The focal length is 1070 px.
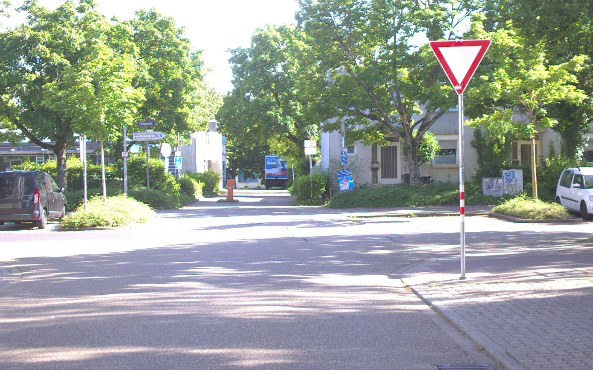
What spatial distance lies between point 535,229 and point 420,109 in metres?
18.1

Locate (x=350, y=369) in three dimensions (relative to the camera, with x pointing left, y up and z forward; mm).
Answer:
(-422, -1423, 8310)

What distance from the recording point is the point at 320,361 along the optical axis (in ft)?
28.6

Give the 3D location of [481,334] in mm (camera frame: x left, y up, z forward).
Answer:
(-1734, -1389, 10025)

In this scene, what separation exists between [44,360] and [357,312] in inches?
156

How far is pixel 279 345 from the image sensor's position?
9419 mm

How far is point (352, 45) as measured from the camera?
42.6 m

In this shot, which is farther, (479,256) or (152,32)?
(152,32)

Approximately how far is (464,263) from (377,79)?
2402 centimetres

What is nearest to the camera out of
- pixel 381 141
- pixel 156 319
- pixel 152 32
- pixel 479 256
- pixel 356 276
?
pixel 156 319

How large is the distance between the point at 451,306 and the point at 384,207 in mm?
27348

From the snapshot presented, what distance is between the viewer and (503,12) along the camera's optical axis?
43073 millimetres

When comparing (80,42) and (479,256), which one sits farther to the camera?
(80,42)

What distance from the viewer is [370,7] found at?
4159 centimetres

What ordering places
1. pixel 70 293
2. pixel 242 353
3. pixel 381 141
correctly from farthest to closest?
pixel 381 141 → pixel 70 293 → pixel 242 353

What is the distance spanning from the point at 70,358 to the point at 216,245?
13156 mm

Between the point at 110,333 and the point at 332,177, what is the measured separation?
40.5 metres

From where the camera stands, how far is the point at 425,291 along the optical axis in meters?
13.7

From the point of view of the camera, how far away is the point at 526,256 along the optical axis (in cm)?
1821

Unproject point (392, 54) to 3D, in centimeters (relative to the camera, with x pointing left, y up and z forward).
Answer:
(-395, 530, 4381)

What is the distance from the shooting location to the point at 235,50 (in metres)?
76.2

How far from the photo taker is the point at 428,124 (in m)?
51.9

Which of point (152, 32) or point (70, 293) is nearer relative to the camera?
point (70, 293)
